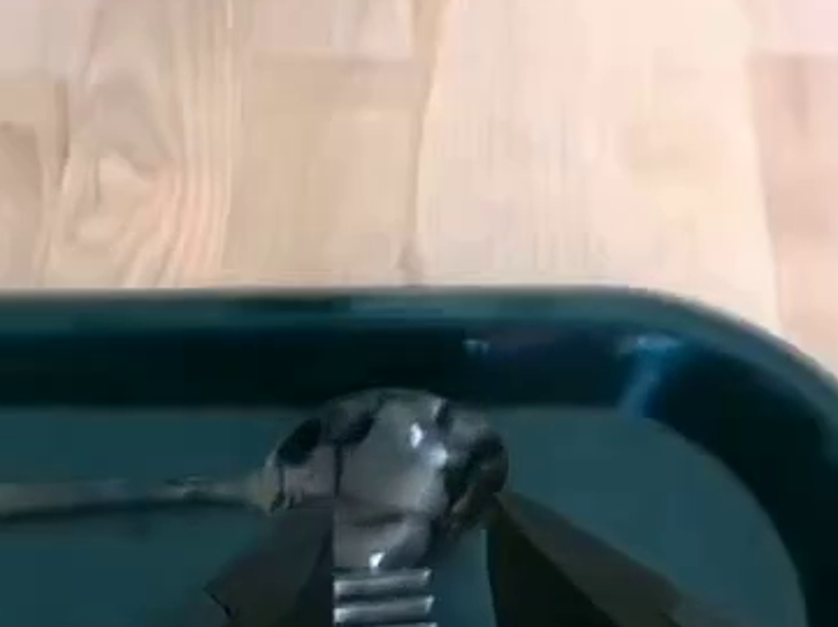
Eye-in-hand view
(1) Would you say the spoon at pixel (395,451) is less than 2 centimeters from the gripper's fingertips?
Solution: no
